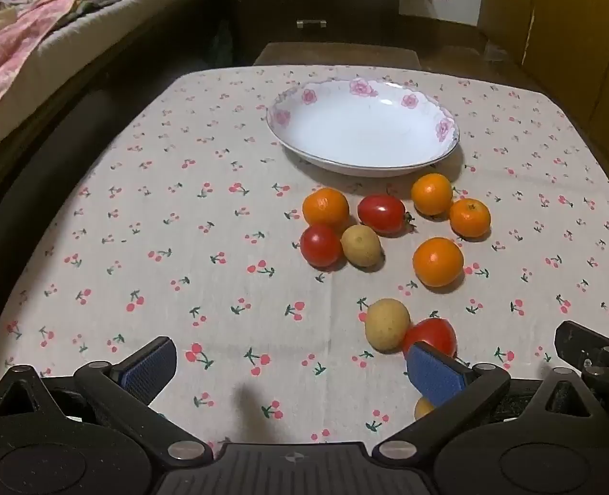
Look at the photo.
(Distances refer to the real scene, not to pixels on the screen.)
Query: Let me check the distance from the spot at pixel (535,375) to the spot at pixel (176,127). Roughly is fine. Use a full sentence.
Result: distance from the spot at pixel (535,375) to the spot at pixel (176,127) is roughly 0.42 m
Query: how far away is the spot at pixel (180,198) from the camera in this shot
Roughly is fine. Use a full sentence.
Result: From the look of it, the spot at pixel (180,198) is 0.30 m from the camera.
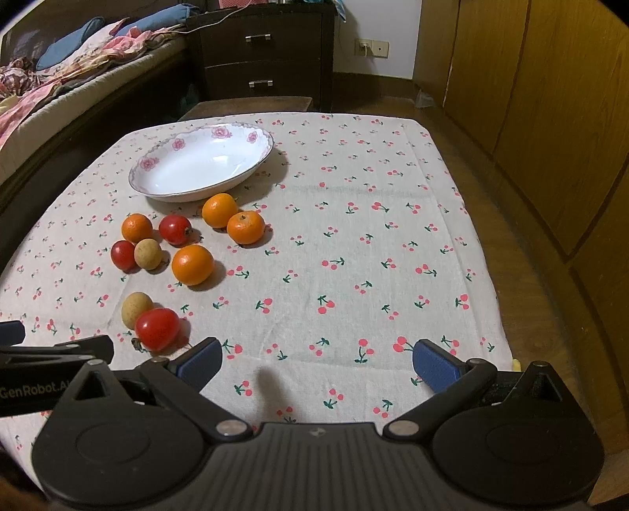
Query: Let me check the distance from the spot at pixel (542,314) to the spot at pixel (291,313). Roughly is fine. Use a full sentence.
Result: distance from the spot at pixel (542,314) to the spot at pixel (291,313) is roughly 0.61 m
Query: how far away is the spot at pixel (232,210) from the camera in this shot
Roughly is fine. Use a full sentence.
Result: From the look of it, the spot at pixel (232,210) is 0.27 m from the camera.
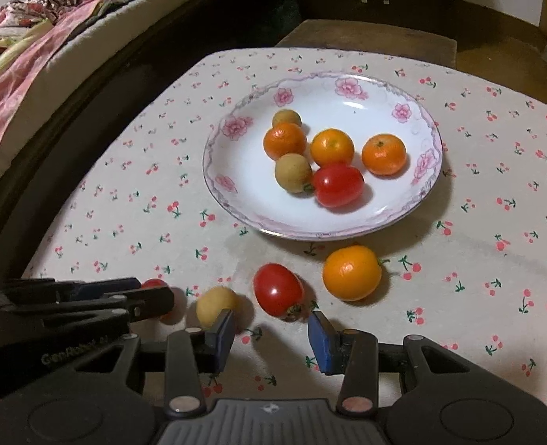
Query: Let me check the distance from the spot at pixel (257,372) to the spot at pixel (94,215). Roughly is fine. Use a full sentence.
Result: distance from the spot at pixel (257,372) to the spot at pixel (94,215) is roughly 0.24 m
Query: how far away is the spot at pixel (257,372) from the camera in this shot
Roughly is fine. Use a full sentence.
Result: From the look of it, the spot at pixel (257,372) is 0.17 m from the camera.
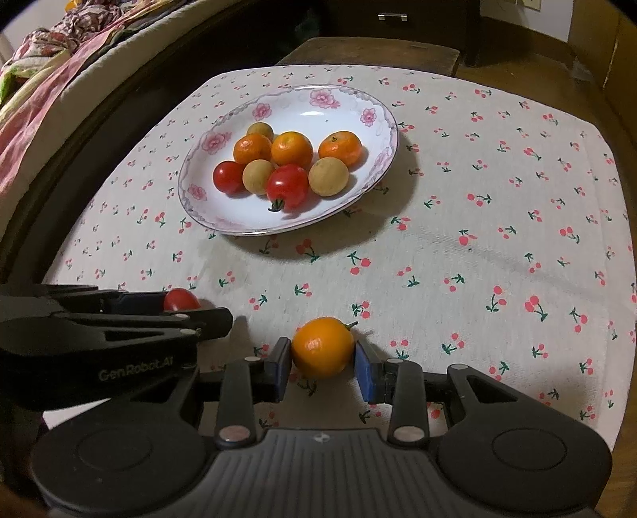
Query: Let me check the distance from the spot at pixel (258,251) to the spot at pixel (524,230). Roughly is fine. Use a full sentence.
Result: distance from the spot at pixel (258,251) to the spot at pixel (524,230) is roughly 0.20 m
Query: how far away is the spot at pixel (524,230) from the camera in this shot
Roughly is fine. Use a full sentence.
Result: From the look of it, the spot at pixel (524,230) is 0.18 m from the camera.
